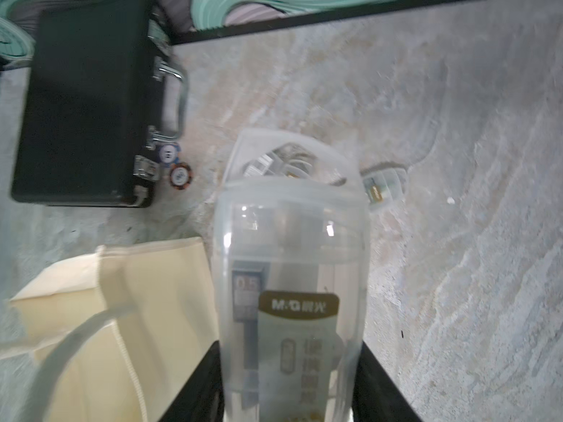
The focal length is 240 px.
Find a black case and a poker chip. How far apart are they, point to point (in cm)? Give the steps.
Black case: at (92, 109), depth ~ 36.3 cm
Poker chip: at (182, 173), depth ~ 38.9 cm
Difference across the image ~ 14.9 cm
Depth difference = 38.9 - 36.3 = 2.6 cm
Straight-line distance = sqrt(difference across the image**2 + depth difference**2) = sqrt(14.9**2 + 2.6**2) = 15.1 cm
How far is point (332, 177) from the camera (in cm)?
34.9
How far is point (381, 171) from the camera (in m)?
0.332
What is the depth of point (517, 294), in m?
0.285
